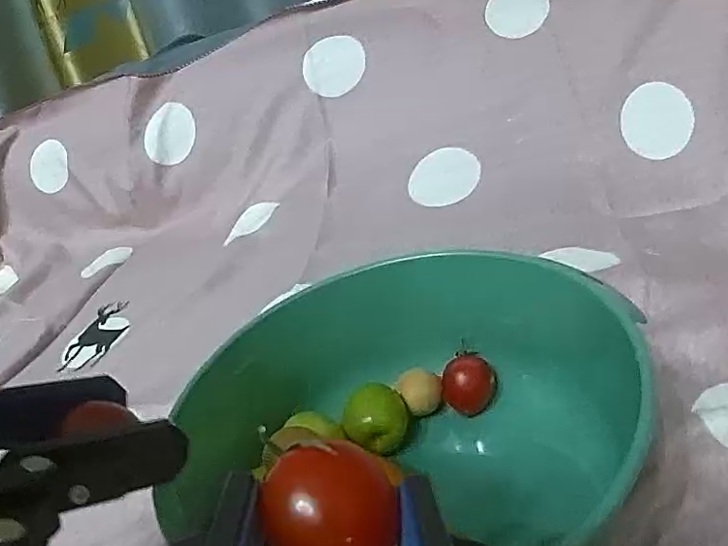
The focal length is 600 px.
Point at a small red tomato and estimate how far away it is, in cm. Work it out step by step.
Position in the image: (468, 380)
Endpoints: (452, 407), (484, 359)
Size in the image = sqrt((484 - 452)^2 + (407 - 359)^2) = 58 px
Actual size: about 3.0 cm
Distance = focal length * actual size / size in the image = 600 * 3.0 / 58 = 31.0 cm
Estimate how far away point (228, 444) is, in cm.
28.8
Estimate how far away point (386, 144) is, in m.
0.560
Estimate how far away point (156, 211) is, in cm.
66.9
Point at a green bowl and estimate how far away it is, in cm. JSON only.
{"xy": [527, 477], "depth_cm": 26.8}
